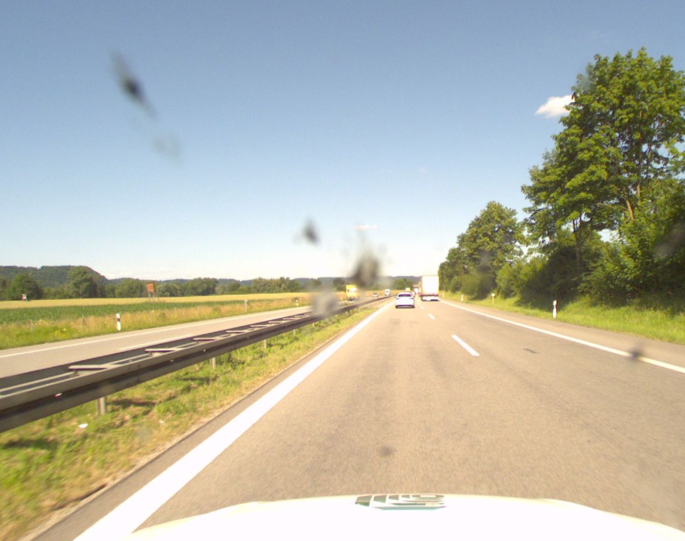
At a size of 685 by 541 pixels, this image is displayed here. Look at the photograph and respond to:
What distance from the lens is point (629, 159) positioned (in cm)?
3160

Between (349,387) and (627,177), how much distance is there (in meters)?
26.4

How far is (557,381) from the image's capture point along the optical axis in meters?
8.65

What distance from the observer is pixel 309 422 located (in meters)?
6.36

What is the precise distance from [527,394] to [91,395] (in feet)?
18.3

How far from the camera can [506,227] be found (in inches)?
2877

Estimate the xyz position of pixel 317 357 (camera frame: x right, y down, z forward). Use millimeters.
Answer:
(-524, 2015, 12697)

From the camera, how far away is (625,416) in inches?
244

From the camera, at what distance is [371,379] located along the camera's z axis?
9.39 meters

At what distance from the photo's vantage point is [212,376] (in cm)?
964

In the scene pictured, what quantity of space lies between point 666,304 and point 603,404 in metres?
20.0

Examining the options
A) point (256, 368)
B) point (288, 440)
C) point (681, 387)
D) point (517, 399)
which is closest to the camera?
point (288, 440)

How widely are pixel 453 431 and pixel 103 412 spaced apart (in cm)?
418

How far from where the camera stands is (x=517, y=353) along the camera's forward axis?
41.9 ft

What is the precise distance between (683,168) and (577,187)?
6.70 m

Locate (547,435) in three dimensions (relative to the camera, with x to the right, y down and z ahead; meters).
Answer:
(2.15, 1.70, 5.46)

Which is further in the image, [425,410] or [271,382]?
[271,382]

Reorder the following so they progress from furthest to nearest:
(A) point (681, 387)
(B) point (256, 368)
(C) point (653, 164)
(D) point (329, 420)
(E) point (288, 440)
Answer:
(C) point (653, 164), (B) point (256, 368), (A) point (681, 387), (D) point (329, 420), (E) point (288, 440)

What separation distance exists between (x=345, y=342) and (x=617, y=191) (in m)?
22.4

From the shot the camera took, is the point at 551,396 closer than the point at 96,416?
No

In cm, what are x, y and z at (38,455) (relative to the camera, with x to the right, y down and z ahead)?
(-267, 163, 507)

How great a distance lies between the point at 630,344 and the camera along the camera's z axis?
14.3m
